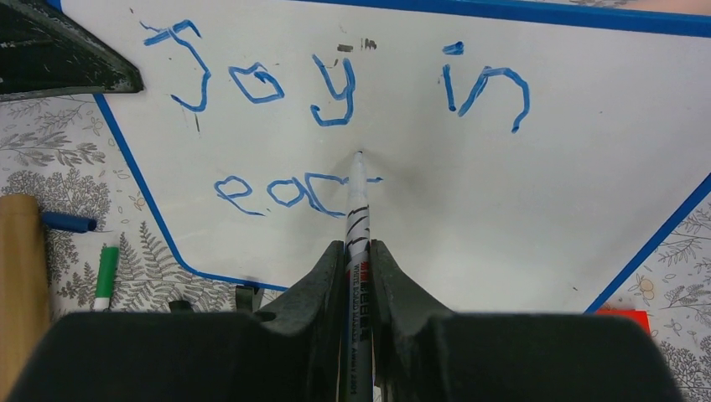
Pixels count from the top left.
1. distance camera point (192,52)
15.8cm.
2. Measure how far point (192,52) and point (272,48) are from each other.
3.7cm.
3. I'm checking: point (638,250) further than 8cm from the camera? Answer yes or no.
Yes.
4. Is point (569,269) at a shallower depth than point (26,286)? Answer yes or no.
Yes.
5. which of point (267,258) and point (611,54) does the camera see from farther away
Point (267,258).
6. Looking at this photo, what's the depth of point (272,48)?
15.2cm.
7. Between point (611,54) and point (569,269), what's the distance?
13.0cm.
